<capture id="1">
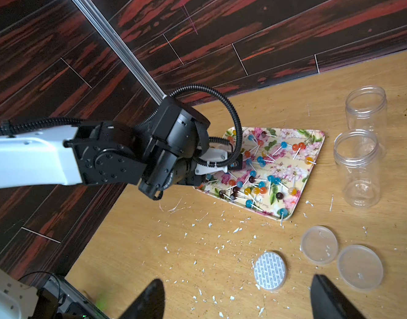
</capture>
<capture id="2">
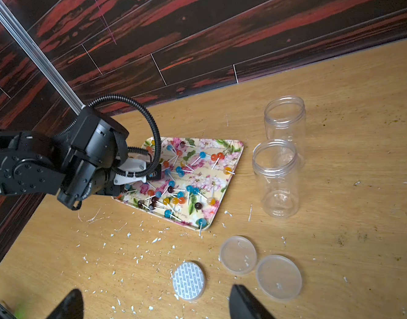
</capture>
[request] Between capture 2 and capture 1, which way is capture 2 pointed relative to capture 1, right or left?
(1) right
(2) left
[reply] 1
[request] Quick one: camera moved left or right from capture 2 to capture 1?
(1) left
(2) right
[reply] 1
